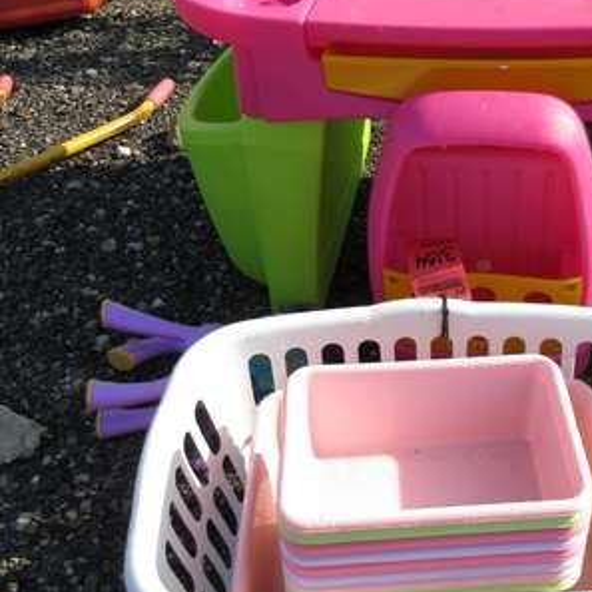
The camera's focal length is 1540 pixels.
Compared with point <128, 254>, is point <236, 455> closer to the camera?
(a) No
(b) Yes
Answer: (b) Yes
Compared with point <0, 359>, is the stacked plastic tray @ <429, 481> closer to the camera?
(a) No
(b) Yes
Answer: (b) Yes
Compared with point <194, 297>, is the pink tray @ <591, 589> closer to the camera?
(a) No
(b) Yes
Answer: (b) Yes
